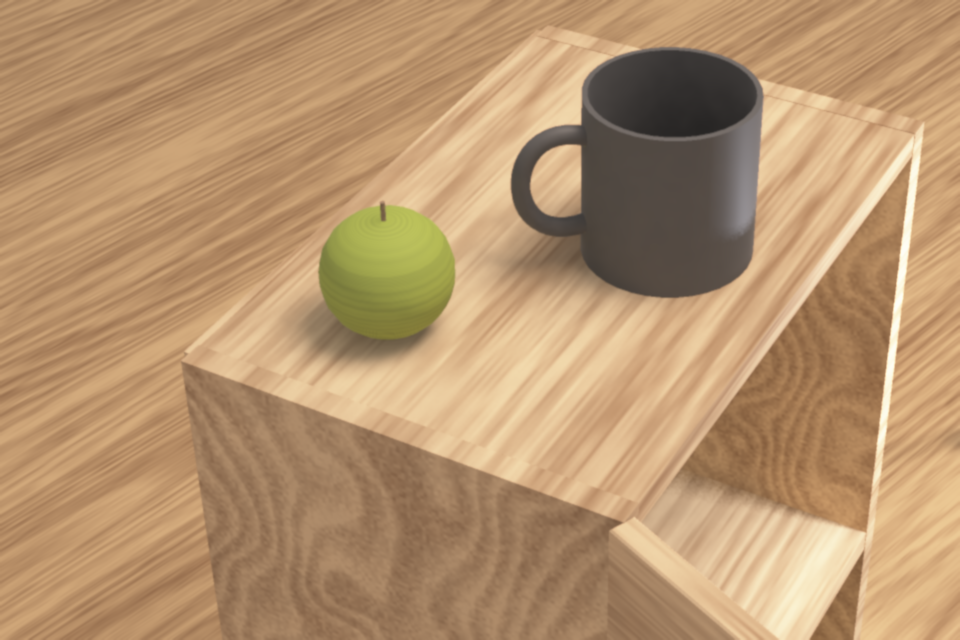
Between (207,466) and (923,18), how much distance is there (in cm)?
164.9

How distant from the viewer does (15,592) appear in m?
1.704

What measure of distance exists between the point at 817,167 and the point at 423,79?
4.315 ft

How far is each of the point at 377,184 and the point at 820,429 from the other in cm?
34.9

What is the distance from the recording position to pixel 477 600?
0.946m

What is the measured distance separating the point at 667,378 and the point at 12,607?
912 millimetres

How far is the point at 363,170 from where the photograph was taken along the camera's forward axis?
220.7 cm

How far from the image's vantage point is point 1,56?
242.7cm

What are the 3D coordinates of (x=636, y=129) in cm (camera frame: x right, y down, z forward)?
(8.0, -9.7, 102.9)

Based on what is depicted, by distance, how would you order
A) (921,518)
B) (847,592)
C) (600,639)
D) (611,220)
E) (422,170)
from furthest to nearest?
(921,518) → (847,592) → (422,170) → (611,220) → (600,639)

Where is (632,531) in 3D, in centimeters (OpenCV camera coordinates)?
(6.5, 9.0, 86.1)

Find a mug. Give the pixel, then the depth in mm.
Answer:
(654, 185), 954 mm

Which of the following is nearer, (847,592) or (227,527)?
(227,527)

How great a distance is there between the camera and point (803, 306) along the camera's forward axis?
121.0 cm

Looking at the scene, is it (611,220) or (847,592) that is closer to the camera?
(611,220)

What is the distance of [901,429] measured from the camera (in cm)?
184.0

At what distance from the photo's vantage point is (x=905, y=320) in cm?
196.9

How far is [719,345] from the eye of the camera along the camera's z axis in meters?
0.961
